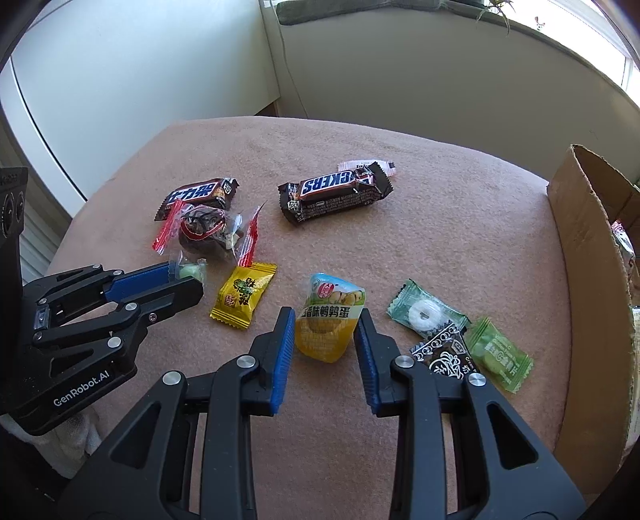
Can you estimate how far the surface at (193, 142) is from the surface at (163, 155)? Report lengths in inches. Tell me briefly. About 2.1 inches, straight-line.
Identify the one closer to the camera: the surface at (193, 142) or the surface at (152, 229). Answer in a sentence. The surface at (152, 229) is closest.
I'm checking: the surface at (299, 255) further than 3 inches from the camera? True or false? true
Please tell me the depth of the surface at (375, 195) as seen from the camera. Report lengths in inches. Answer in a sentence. I'd estimate 6.5 inches.
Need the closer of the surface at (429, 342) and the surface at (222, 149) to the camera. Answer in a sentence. The surface at (429, 342) is nearer.
